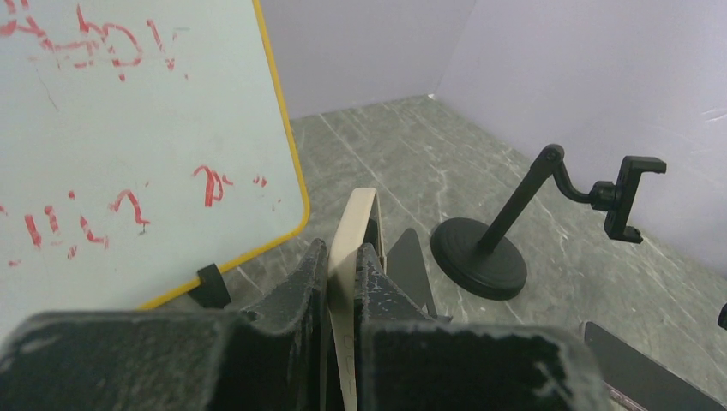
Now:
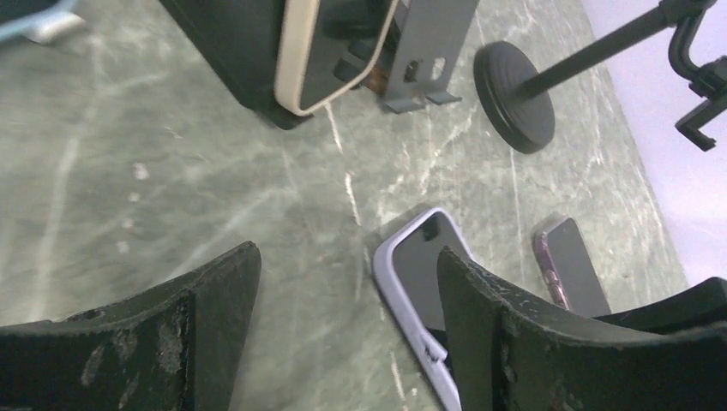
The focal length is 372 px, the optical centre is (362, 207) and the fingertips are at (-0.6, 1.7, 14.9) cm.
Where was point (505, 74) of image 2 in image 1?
[456, 244]
